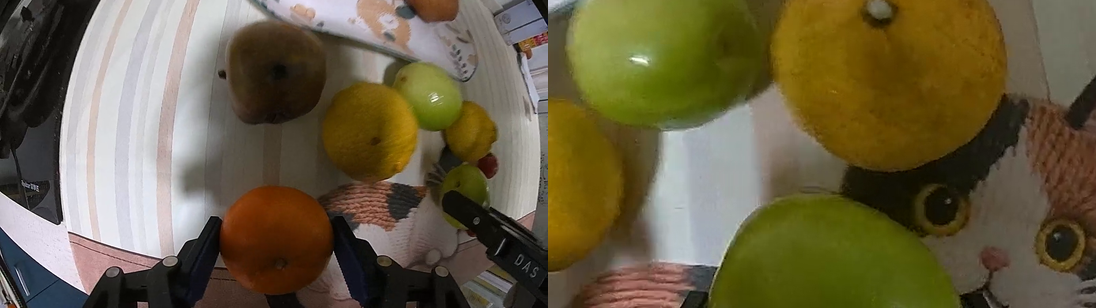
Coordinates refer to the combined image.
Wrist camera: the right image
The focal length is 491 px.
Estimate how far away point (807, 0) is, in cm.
10.7
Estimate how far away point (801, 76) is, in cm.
10.8
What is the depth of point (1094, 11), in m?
0.133
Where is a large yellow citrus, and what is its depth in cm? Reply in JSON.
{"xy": [888, 55], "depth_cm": 9.4}
